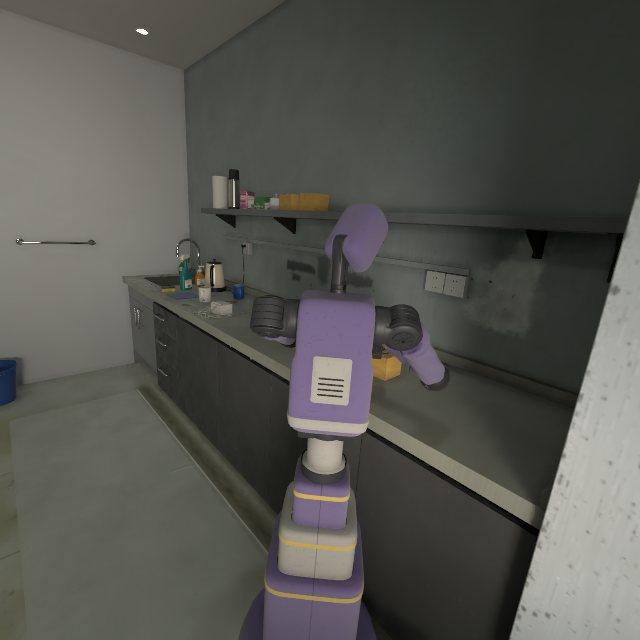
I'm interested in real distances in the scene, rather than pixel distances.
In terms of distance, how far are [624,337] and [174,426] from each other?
243.7cm

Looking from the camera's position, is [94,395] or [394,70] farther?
[94,395]

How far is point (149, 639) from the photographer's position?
1176mm

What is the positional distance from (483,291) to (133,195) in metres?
2.936

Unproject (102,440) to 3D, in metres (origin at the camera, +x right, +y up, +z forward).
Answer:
(-1.358, -0.752, 2.177)

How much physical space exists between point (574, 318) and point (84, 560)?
6.836 feet

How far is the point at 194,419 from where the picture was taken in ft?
7.506

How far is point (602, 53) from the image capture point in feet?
3.379

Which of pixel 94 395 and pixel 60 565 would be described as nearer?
pixel 60 565

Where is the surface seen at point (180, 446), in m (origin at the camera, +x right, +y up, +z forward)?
(-0.867, -0.786, 2.167)

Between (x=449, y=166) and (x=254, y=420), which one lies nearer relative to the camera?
(x=449, y=166)

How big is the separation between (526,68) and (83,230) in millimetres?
3090

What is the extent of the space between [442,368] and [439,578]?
605 millimetres

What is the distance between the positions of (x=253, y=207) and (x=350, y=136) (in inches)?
34.12

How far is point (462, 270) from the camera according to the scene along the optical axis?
4.627 ft

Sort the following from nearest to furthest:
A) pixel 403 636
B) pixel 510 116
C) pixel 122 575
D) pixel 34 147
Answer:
pixel 403 636, pixel 510 116, pixel 122 575, pixel 34 147

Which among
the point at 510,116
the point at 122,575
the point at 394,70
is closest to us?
the point at 510,116

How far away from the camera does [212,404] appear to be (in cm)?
203.4

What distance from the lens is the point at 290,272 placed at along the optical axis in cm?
228.6

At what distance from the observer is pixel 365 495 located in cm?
117.3

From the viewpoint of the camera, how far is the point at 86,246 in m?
2.862

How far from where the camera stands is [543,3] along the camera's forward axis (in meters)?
1.117

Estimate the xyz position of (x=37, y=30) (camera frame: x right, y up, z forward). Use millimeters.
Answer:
(-1933, 1980, 2385)
